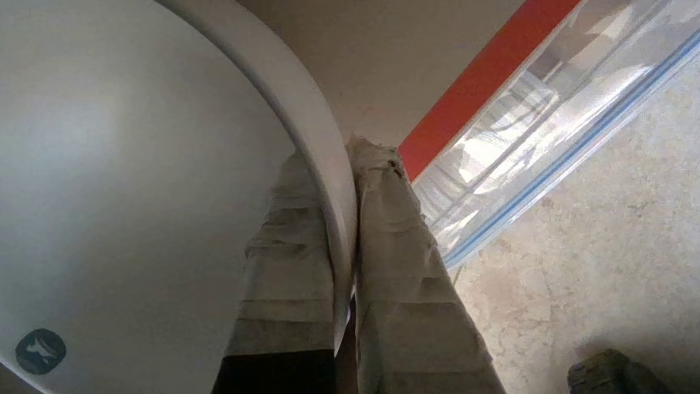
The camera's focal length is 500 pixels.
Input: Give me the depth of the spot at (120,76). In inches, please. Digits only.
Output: 5.4
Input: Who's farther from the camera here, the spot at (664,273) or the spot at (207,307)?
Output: spot at (664,273)
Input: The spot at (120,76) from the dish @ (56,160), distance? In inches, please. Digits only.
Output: 1.4
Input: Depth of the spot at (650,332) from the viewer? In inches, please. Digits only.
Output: 26.3
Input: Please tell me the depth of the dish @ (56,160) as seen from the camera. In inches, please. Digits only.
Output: 5.8
